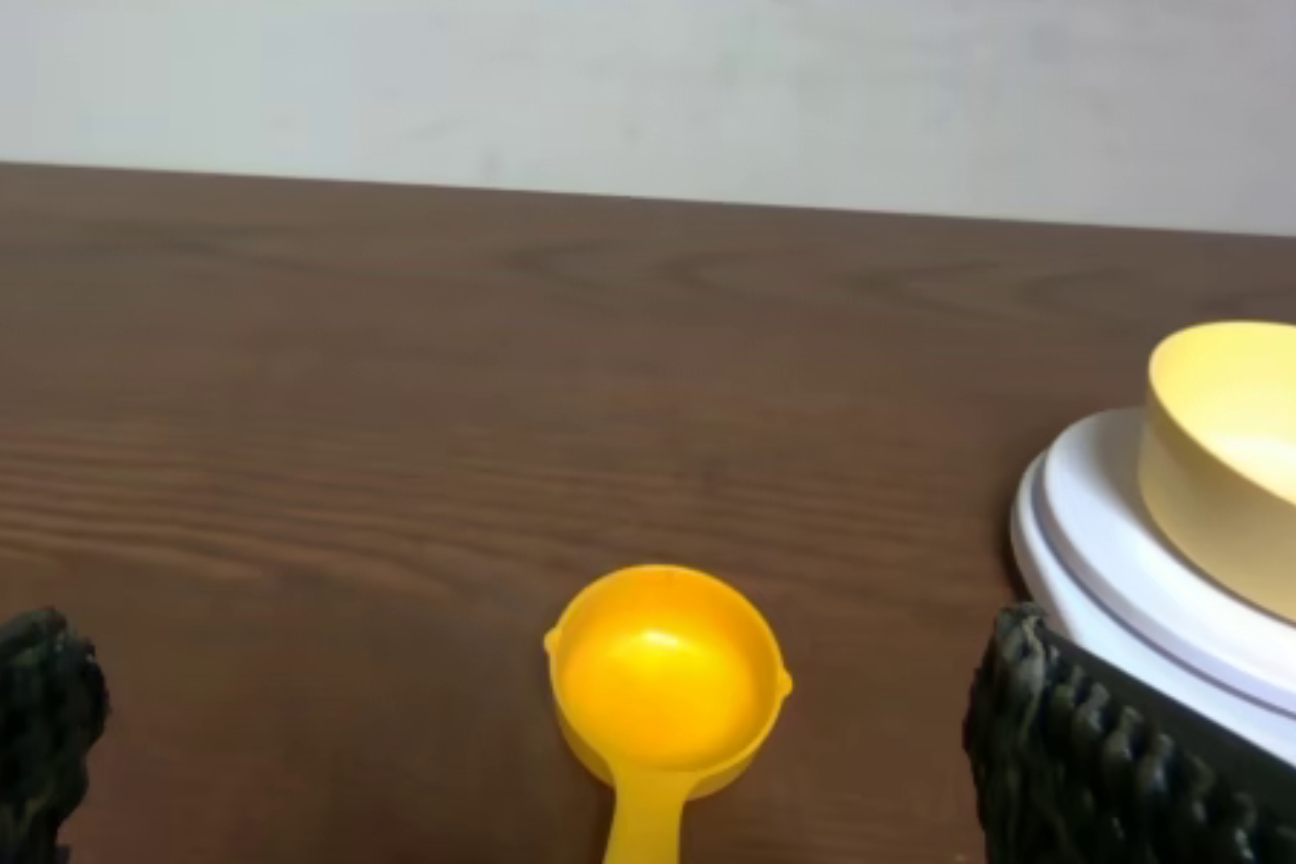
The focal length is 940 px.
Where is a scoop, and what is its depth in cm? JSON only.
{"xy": [669, 678], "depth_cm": 28.1}
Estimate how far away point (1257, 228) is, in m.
0.608
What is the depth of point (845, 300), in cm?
50.4
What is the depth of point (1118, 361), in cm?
46.4
